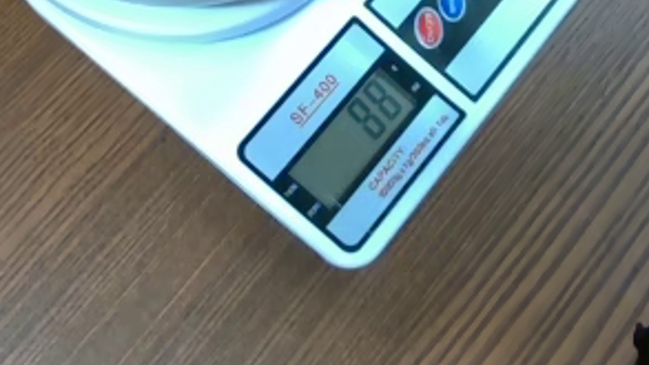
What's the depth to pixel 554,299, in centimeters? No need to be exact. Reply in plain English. In this image, the depth of pixel 554,299 is roughly 28 cm.
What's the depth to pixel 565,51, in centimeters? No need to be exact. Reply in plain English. In this image, the depth of pixel 565,51 is roughly 29 cm.
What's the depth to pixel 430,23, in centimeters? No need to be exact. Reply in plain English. In this image, the depth of pixel 430,23 is roughly 27 cm.
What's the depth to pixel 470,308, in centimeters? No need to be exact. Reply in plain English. In this image, the depth of pixel 470,308 is roughly 28 cm.
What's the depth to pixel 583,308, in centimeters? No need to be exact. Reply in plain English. In this image, the depth of pixel 583,308 is roughly 28 cm.
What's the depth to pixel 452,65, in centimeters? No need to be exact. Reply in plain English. In this image, the depth of pixel 452,65 is roughly 27 cm.
